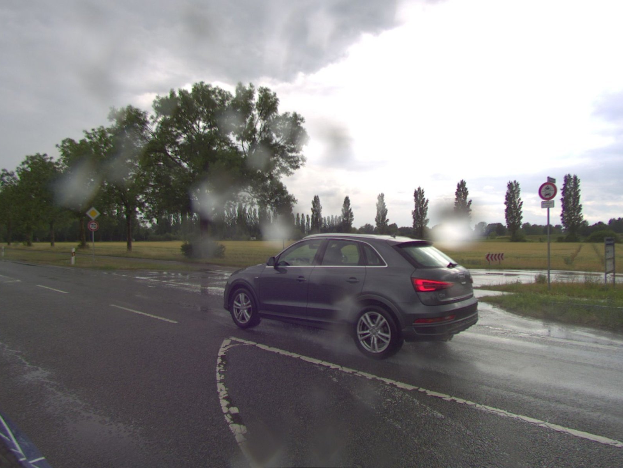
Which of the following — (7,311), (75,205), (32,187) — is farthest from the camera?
(32,187)

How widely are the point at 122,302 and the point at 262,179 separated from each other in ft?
62.9

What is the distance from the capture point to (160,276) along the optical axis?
17295mm

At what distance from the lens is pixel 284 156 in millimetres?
28925

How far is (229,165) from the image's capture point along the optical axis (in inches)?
926

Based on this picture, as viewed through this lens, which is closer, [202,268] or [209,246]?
[202,268]

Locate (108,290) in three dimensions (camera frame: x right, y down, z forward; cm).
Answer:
(-606, 163, 1166)

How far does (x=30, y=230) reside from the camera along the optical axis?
216 ft

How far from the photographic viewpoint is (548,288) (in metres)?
3.74

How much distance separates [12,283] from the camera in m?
13.7

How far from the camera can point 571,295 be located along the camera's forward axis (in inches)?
151

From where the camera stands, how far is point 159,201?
109 feet

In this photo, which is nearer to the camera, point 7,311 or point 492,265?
point 492,265

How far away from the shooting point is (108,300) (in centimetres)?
931

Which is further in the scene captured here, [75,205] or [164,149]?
[75,205]

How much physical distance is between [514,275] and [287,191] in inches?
892

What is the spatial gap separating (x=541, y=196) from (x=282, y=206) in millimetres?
16120

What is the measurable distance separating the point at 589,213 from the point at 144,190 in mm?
28694

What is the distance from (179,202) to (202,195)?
561 cm

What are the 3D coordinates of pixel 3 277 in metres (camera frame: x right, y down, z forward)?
(-12.49, 1.72, 15.82)

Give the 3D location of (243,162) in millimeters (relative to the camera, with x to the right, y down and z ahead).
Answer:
(-4255, -4397, 24538)

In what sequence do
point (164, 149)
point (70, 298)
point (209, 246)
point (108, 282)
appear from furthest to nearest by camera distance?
1. point (209, 246)
2. point (164, 149)
3. point (108, 282)
4. point (70, 298)

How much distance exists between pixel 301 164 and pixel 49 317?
2548 centimetres
